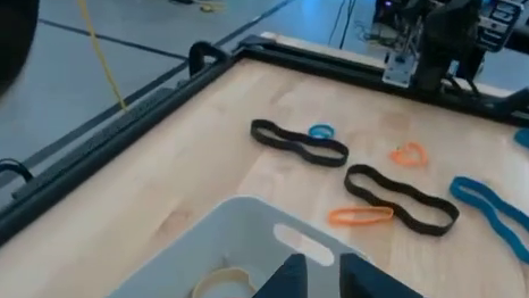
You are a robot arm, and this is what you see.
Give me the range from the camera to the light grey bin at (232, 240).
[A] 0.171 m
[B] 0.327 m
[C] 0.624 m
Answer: B
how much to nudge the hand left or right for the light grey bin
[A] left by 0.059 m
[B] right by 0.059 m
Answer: A
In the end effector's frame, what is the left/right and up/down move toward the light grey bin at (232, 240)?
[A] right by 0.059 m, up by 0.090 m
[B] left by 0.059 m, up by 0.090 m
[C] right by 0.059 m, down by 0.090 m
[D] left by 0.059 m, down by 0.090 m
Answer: D
